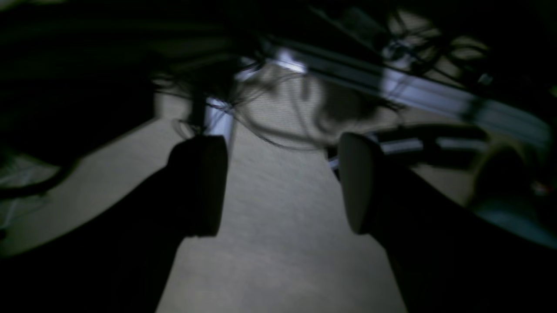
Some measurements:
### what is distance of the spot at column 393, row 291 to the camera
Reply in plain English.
28.8 cm, roughly.

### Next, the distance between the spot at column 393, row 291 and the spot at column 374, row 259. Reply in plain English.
About 6.7 cm.

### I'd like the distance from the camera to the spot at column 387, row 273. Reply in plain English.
I'd estimate 27.2 cm.

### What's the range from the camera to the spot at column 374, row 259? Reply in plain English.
That's 26.1 cm.

